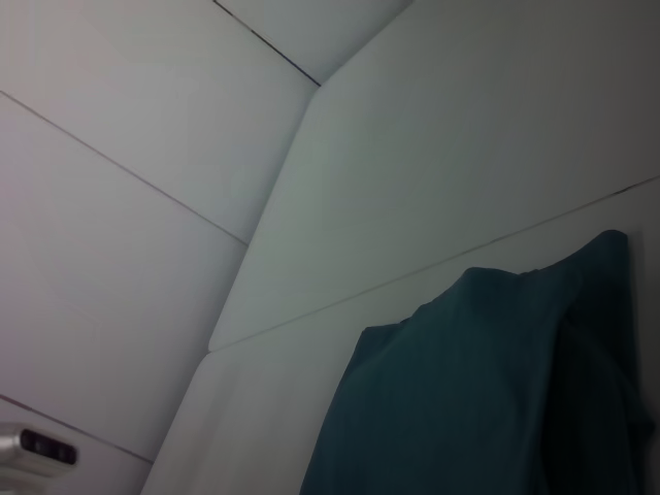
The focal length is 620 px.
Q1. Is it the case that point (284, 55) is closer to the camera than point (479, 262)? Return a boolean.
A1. false

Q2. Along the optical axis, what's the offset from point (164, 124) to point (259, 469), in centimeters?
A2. -41.5 centimeters

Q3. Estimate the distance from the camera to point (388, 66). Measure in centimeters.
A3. 100.2 centimeters

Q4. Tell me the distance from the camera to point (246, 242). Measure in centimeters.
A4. 110.6 centimeters

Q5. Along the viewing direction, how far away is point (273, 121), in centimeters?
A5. 118.8 centimeters

